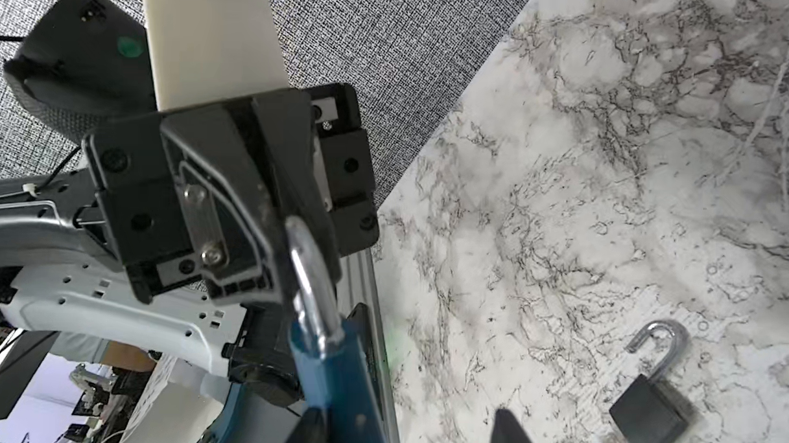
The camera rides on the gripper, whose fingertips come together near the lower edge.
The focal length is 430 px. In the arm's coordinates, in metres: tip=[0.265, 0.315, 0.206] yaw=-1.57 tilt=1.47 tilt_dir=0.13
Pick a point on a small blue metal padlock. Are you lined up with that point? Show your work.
Small blue metal padlock: pixel (345, 404)
Where the gripper would land, going straight down: (405, 433)
Offset right in the image ≈ -0.003 m
Offset up in the image ≈ 0.003 m
Image right, in the arm's axes = (cos(yaw), sin(yaw)) = (cos(-1.57), sin(-1.57)) = (0.001, -1.000)
Image up, in the arm's axes = (-sin(yaw), cos(yaw)) = (1.000, 0.001)
Move = offset right · image right + offset up · image up = -0.003 · (0.001, -1.000) + 0.003 · (1.000, 0.001) = (0.003, 0.003) m
New position = tip + move = (0.265, 0.315) + (0.003, 0.003) = (0.268, 0.318) m
Distance to move = √(0.003² + 0.003²) = 0.004 m
Lined up (within 0.02 m)? 0.004 < 0.02, so yes
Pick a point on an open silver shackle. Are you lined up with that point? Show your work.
Open silver shackle: pixel (679, 338)
Where the gripper would land, going straight down: (405, 433)
Offset right in the image ≈ 0.010 m
Offset up in the image ≈ 0.101 m
Image right, in the arm's axes = (cos(yaw), sin(yaw)) = (cos(-1.57), sin(-1.57)) = (0.001, -1.000)
Image up, in the arm's axes = (-sin(yaw), cos(yaw)) = (1.000, 0.001)
Move = offset right · image right + offset up · image up = 0.010 · (0.001, -1.000) + 0.101 · (1.000, 0.001) = (0.101, -0.010) m
New position = tip + move = (0.265, 0.315) + (0.101, -0.010) = (0.366, 0.305) m
Distance to move = √(0.101² + (-0.010)²) = 0.101 m
Lined up (within 0.02 m)? 0.101 ≥ 0.02, so no
